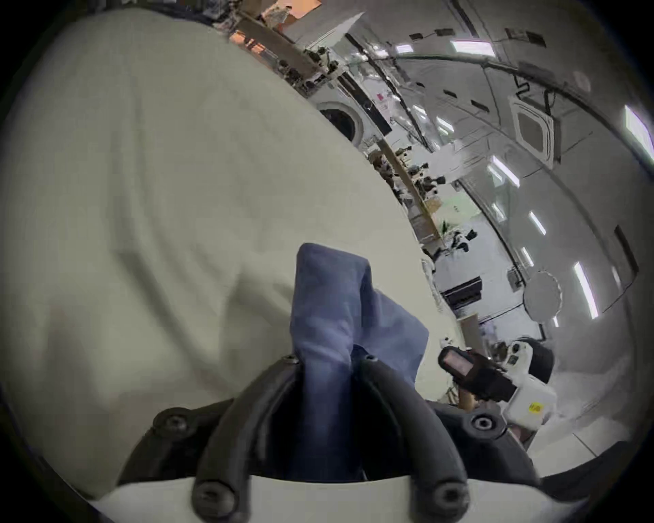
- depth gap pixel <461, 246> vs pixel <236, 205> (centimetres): 338
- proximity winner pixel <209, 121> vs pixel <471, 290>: pixel <209, 121>
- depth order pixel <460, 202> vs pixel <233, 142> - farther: pixel <460, 202>
